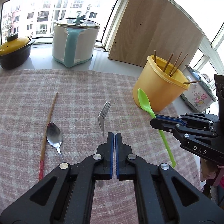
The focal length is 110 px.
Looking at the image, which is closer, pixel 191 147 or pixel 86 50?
pixel 191 147

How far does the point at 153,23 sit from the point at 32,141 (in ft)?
1.98

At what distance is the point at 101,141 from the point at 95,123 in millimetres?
46

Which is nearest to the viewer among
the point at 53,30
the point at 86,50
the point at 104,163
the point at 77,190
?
the point at 77,190

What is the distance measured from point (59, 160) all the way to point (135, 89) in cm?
28.9

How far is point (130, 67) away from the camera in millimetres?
462

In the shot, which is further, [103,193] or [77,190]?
[103,193]

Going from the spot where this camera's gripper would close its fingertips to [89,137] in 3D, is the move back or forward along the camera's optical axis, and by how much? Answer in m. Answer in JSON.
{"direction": "forward", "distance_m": 0.094}

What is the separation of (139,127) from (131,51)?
0.36 meters

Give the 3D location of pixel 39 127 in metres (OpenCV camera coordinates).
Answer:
(-0.162, 0.037, 0.194)

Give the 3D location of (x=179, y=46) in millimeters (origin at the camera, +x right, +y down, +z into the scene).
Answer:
(381, -373, 427)

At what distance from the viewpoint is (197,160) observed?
285mm

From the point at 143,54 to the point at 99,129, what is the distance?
0.43m

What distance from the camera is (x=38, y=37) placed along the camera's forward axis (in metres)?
0.35

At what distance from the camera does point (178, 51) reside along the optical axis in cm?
45.6

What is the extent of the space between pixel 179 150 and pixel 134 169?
1.011 ft

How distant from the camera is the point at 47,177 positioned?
0.05 meters

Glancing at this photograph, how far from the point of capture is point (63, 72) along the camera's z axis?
305mm

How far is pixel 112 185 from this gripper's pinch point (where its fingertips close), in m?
0.13

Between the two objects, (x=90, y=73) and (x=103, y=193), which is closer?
(x=103, y=193)

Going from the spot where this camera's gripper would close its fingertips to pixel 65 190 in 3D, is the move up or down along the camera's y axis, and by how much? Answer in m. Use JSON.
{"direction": "down", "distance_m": 0.022}

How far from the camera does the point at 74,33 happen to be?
0.22m

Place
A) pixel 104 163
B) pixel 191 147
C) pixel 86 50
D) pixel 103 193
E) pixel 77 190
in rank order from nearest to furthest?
pixel 77 190 → pixel 104 163 → pixel 191 147 → pixel 103 193 → pixel 86 50

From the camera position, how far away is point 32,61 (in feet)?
0.95

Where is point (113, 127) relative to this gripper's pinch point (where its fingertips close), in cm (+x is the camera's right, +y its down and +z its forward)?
(0.2, 0.7, 12.8)

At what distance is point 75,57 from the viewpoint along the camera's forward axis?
1.010 feet

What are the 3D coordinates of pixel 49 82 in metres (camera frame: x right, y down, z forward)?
(-0.186, -0.086, 0.265)
